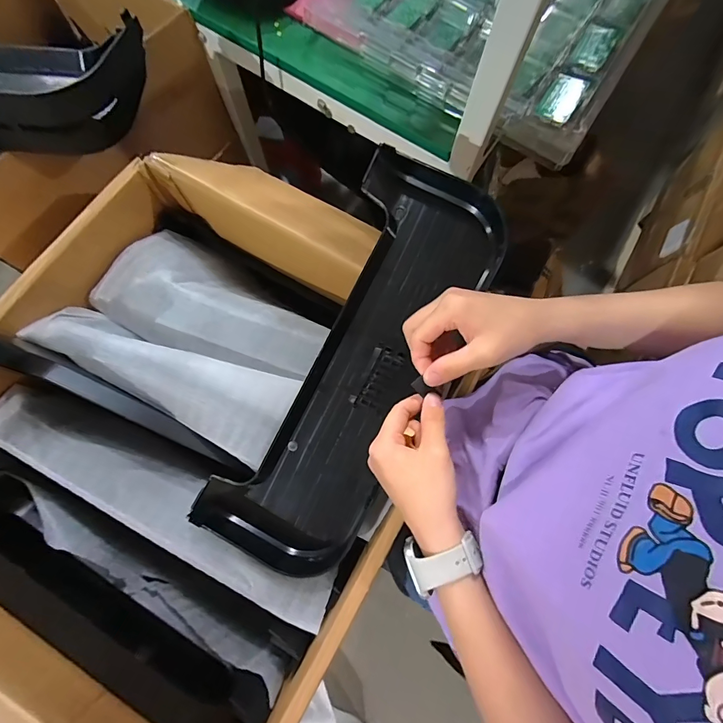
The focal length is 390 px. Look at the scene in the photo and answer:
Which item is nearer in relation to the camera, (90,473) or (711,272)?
(90,473)

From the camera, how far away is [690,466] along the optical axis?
0.186m

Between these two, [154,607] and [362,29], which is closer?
[154,607]

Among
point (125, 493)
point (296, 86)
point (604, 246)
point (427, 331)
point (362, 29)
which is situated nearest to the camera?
point (427, 331)

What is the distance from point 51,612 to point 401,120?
31.47 inches

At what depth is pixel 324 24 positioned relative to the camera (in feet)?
1.962

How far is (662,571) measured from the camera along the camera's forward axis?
17.6 cm

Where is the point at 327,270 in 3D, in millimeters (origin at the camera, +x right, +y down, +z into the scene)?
(-46, -123, 524)

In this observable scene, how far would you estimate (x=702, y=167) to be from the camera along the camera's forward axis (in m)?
1.131

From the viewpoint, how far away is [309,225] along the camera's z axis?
53.5cm

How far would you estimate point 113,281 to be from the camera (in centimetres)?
54.1

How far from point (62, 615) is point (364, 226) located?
66.8 cm

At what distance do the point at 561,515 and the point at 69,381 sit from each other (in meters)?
0.511

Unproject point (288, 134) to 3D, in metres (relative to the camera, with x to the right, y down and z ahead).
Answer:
(-0.211, -0.657, 1.120)

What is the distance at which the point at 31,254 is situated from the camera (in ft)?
2.111

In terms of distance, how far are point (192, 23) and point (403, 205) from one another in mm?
541

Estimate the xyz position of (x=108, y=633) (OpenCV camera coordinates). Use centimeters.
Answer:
(-28.3, 30.5, 43.3)

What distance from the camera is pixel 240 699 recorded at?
43.8cm

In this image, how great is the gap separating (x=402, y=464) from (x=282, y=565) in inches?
9.48

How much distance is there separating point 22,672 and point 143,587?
12.8 centimetres

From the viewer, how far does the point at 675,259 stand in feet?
3.263

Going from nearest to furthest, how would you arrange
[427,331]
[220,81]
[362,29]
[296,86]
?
[427,331]
[362,29]
[296,86]
[220,81]

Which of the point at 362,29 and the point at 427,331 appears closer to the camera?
the point at 427,331
